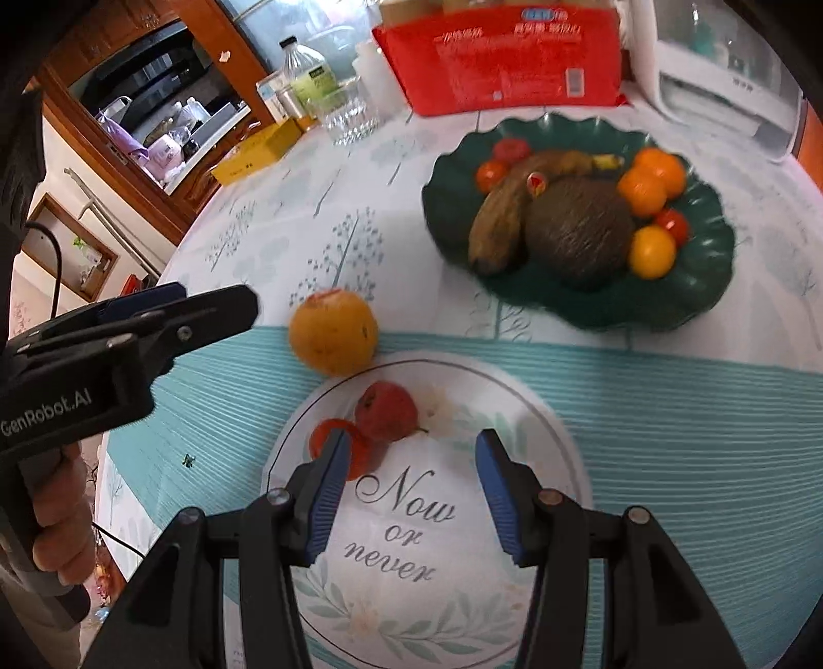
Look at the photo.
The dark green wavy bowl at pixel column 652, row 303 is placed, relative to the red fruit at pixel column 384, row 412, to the right in this shot.
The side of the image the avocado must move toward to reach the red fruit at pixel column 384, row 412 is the left.
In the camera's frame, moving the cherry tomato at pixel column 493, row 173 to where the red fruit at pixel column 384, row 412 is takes 8 cm to the left, 17 cm down and 5 cm back.
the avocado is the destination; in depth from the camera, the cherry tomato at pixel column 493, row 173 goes closer
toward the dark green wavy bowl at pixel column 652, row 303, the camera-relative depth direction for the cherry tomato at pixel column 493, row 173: closer
